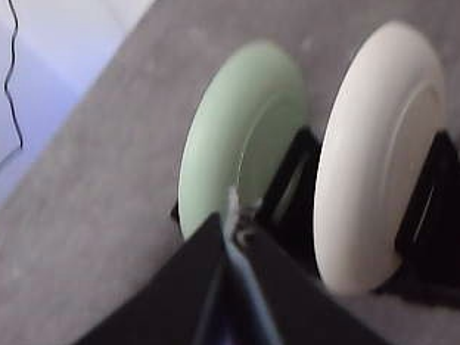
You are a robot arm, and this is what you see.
[INFO] farther from viewpoint the green plate at (x=254, y=106) vs the white plate at (x=388, y=114): The green plate
[INFO] the green plate at (x=254, y=106) length: 168 mm
[INFO] est. distance the white plate at (x=388, y=114) to the green plate at (x=254, y=106): 138 mm
